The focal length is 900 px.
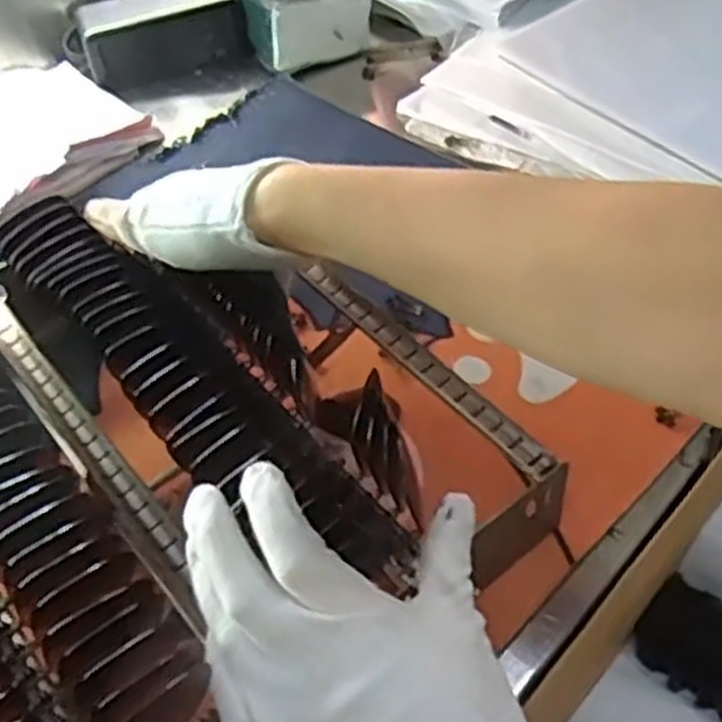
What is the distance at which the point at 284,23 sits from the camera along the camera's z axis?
71.4cm

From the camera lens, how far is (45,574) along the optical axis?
35.9 centimetres

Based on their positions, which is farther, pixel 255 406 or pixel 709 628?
pixel 709 628

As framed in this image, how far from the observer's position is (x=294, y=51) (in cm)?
72.9

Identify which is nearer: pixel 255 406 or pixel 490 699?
pixel 490 699

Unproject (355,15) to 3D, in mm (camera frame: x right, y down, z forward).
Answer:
(-4, -281, 736)

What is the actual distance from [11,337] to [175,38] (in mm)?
359

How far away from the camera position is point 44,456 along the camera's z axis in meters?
0.401

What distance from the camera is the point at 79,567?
1.193ft

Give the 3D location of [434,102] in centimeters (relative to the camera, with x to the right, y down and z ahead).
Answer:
(5.7, -20.1, 70.4)

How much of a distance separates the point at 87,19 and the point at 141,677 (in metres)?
0.582

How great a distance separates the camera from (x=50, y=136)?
660mm

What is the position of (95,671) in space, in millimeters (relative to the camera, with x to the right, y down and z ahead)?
(-98, 115, 332)

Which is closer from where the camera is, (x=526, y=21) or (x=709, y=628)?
(x=709, y=628)

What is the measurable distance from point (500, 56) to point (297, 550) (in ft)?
1.736

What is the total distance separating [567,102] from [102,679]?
0.532 m

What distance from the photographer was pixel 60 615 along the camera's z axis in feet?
1.138

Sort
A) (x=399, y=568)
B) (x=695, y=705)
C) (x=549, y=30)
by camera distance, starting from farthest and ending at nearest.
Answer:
(x=549, y=30) → (x=695, y=705) → (x=399, y=568)

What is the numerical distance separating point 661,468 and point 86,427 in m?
0.300

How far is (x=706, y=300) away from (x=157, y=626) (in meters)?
0.236

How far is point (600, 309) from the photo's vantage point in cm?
32.4

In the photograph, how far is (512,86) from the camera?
702 mm

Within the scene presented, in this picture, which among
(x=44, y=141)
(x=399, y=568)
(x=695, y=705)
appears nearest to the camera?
(x=399, y=568)
